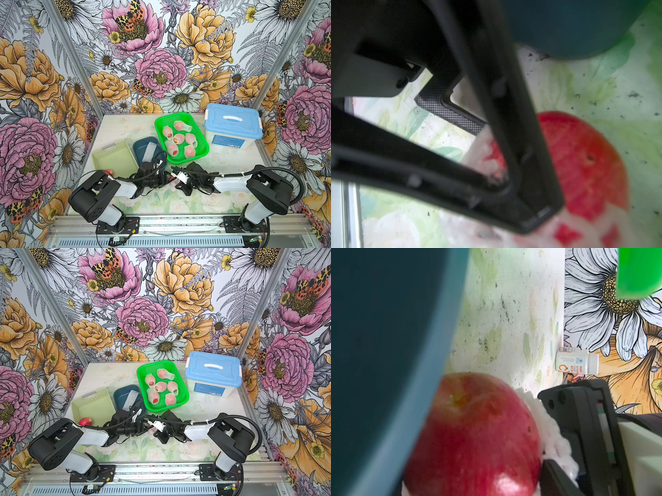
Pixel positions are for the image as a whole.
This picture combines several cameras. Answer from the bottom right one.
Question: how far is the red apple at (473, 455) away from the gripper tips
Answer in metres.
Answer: 0.017 metres

